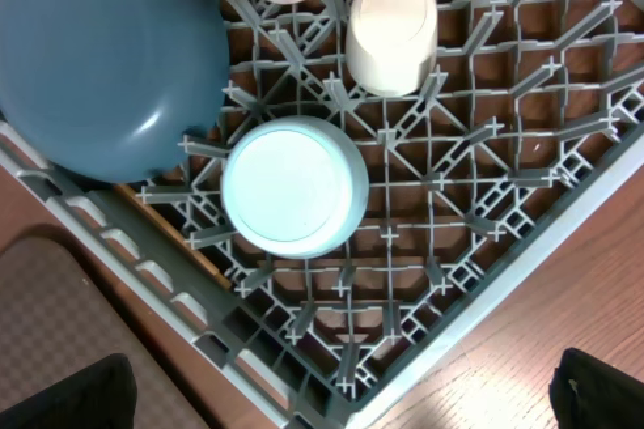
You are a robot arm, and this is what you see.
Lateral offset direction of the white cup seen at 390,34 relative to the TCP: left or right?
Right
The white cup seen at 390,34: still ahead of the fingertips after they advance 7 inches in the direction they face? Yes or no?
Yes
